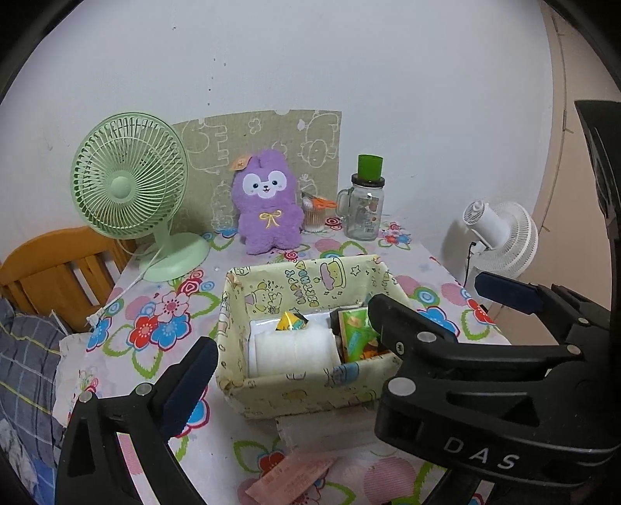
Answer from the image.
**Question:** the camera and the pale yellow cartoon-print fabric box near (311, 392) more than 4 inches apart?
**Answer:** Yes.

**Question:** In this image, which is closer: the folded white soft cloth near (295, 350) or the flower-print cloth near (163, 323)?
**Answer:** It looks like the folded white soft cloth is nearer.

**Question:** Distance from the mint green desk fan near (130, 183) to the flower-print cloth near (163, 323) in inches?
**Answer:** I get 9 inches.

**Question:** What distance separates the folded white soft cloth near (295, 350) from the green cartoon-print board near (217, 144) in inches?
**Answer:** Close to 19 inches.

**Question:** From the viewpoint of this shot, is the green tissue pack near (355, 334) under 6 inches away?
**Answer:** No.

